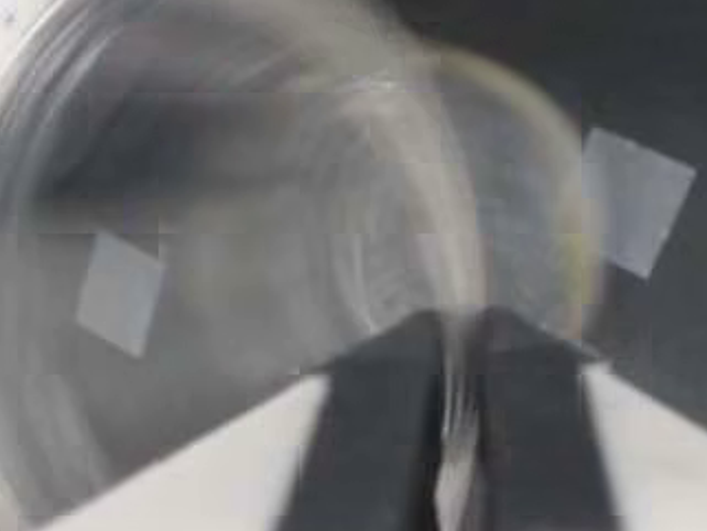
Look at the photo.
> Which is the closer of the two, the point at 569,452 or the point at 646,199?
the point at 569,452
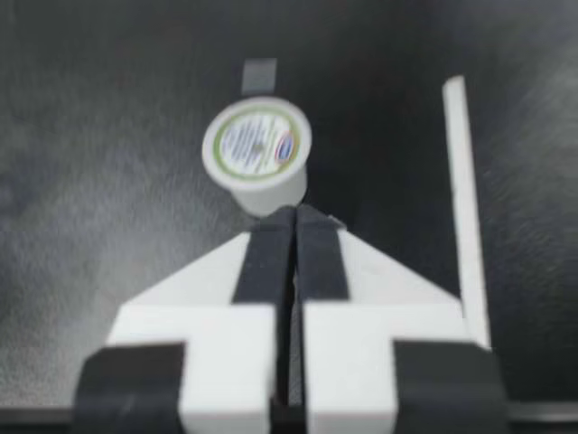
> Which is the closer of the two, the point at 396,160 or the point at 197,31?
the point at 396,160
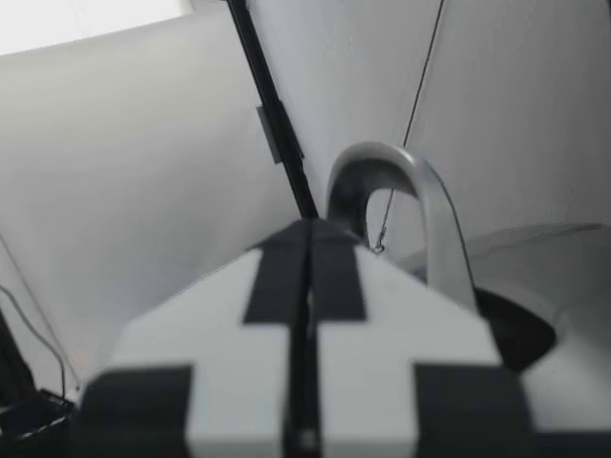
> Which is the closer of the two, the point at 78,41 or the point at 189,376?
the point at 189,376
